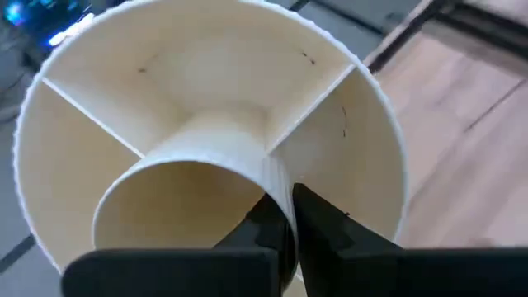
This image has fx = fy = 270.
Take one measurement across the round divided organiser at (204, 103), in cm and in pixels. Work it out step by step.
Real size ~ 15.2 cm
Edges: (16, 143), (389, 107)
Apparent size = sqrt((389 - 16)**2 + (143 - 107)**2) = 375 px
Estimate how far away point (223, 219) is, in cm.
14.0
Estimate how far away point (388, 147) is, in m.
0.115
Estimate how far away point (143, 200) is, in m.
0.114
